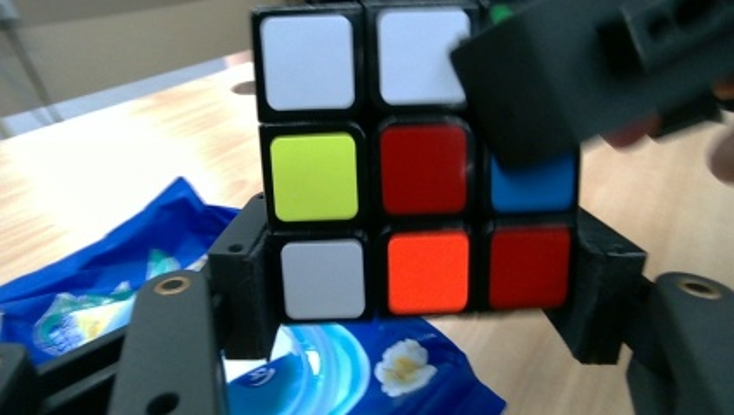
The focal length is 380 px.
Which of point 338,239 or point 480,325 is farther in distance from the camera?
point 480,325

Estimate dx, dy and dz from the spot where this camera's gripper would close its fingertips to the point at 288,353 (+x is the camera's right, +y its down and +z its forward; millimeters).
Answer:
(-40, 50, 31)

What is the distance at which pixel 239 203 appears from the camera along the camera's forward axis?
0.267 m

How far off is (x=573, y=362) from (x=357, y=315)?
139 millimetres

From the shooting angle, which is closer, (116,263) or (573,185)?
(573,185)

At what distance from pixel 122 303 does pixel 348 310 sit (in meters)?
0.138

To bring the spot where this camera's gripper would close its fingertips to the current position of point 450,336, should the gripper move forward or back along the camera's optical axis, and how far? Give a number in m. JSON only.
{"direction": "forward", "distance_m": 0.067}

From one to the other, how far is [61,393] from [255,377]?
0.079 metres

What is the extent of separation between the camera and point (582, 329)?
0.244ft

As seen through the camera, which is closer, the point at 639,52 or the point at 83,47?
the point at 639,52

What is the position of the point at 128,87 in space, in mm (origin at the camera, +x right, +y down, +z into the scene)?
(-861, -436, 1358)

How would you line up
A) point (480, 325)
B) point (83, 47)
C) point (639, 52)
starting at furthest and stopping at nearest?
point (83, 47)
point (480, 325)
point (639, 52)

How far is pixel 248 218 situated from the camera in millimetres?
86

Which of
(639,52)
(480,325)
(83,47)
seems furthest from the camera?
(83,47)

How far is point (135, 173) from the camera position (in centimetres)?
29.9

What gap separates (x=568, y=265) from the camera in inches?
2.95

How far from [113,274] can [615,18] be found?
0.739 feet

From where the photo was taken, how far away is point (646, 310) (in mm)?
66

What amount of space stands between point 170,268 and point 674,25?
21.9 centimetres

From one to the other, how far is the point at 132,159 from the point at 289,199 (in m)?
0.307

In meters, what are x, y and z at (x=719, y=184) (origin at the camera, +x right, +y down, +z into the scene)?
(0.263, -0.017, 0.277)

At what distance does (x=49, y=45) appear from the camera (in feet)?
3.758

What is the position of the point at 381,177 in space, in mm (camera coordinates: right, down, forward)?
(3, -6, 72)

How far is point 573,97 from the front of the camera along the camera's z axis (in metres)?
0.066

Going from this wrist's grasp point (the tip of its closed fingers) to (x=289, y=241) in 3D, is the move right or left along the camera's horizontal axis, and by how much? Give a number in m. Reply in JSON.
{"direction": "left", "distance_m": 0.026}

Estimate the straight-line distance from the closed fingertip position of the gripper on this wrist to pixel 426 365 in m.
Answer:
0.058

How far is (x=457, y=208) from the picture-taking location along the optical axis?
0.238 feet
